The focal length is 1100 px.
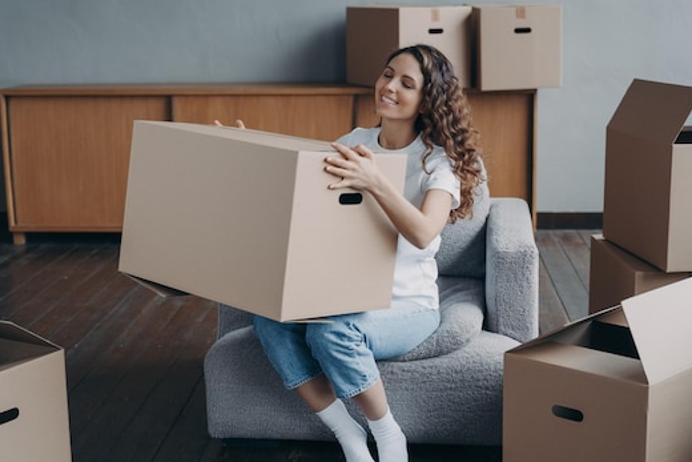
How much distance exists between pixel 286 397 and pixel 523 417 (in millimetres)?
647

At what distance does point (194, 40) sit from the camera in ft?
16.4

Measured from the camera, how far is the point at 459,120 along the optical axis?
8.39ft

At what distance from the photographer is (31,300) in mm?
3984

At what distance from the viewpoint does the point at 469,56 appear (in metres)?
4.54

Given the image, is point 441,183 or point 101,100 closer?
point 441,183

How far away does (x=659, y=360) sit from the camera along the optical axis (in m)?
2.01

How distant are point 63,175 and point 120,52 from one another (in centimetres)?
64

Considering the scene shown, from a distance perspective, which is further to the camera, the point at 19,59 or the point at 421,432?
the point at 19,59

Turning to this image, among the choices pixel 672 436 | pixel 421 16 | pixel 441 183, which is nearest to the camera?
pixel 672 436

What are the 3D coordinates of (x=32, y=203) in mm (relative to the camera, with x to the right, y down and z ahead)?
(-1373, -122, 4850)

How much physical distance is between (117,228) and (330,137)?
3.34ft

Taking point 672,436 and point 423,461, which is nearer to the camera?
point 672,436

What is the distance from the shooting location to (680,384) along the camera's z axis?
2.04 m

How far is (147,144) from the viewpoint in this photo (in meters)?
2.31

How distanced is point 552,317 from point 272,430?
1419mm

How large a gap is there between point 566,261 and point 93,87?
85.5 inches

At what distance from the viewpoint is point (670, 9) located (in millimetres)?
4863

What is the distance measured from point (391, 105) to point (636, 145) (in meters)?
0.64

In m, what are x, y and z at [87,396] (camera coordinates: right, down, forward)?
(-0.70, 0.45, 3.00)

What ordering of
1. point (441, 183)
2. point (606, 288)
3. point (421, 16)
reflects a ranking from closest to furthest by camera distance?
point (441, 183), point (606, 288), point (421, 16)

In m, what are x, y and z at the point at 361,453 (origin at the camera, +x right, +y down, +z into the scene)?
(0.03, 0.49, 2.44)

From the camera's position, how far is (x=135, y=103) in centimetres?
476
